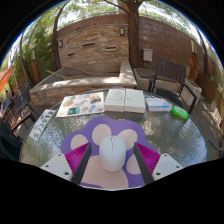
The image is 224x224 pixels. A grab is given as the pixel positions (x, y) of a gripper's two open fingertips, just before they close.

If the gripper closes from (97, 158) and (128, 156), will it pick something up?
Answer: Yes

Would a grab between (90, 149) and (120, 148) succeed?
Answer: No

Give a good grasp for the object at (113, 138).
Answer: [[95, 152], [129, 152]]

